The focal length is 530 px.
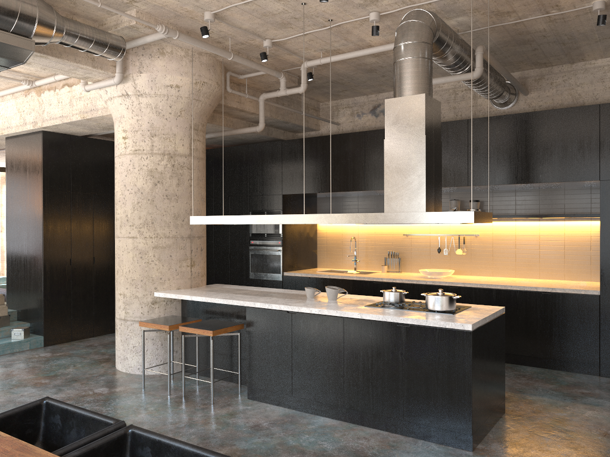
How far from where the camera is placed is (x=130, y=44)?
18.0 ft

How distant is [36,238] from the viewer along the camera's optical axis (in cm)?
743

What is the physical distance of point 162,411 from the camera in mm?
4792

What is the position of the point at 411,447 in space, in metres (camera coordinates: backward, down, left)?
(-3.99, 1.66, -0.81)

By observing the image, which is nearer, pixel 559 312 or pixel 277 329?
pixel 277 329

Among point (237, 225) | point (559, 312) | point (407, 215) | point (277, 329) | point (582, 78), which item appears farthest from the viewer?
point (237, 225)

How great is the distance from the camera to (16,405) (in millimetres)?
4963

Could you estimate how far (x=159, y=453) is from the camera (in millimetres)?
2353

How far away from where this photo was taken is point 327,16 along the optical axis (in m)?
5.32

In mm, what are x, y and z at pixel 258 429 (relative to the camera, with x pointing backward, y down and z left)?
(-4363, 1660, 386)

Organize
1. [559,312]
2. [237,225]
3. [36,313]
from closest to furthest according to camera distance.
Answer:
1. [559,312]
2. [36,313]
3. [237,225]

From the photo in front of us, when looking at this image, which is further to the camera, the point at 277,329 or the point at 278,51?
the point at 278,51

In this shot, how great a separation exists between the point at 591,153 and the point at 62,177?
689 centimetres

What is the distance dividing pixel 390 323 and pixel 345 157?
3.82 m

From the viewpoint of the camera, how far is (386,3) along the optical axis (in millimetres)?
5016

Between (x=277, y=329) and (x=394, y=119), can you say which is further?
(x=277, y=329)

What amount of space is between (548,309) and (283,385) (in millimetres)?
3326

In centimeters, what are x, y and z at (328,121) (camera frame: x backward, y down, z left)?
(-854, -174, -38)

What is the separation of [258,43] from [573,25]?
3.43 meters

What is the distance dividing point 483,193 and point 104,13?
5.34m

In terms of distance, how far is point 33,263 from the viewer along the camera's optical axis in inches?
295

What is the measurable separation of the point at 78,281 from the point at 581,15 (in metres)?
7.22

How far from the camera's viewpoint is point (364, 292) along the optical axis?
7476 mm
